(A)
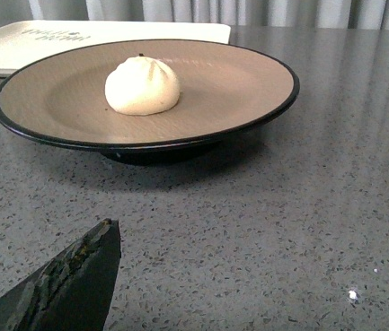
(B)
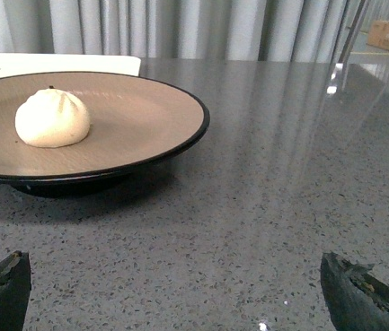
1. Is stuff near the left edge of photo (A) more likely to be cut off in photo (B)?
yes
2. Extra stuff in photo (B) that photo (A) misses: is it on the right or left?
right
